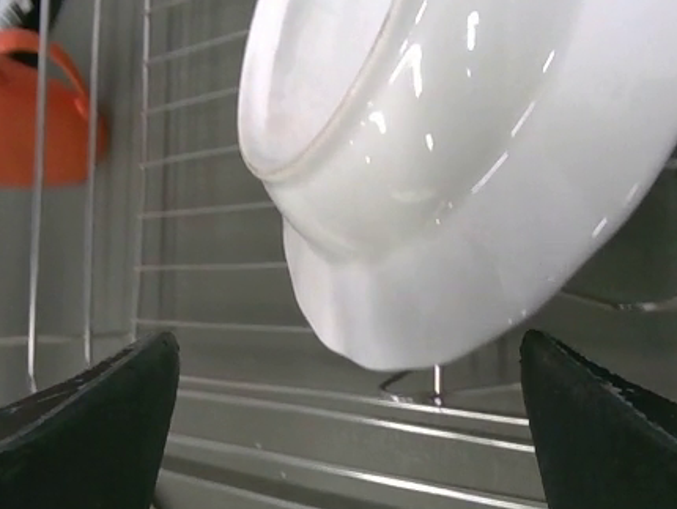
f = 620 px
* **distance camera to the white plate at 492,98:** 5.1 in
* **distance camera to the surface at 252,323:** 13.1 in
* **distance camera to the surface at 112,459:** 4.3 in
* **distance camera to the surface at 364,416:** 11.4 in
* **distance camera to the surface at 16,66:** 14.7 in
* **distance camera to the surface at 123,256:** 15.9 in
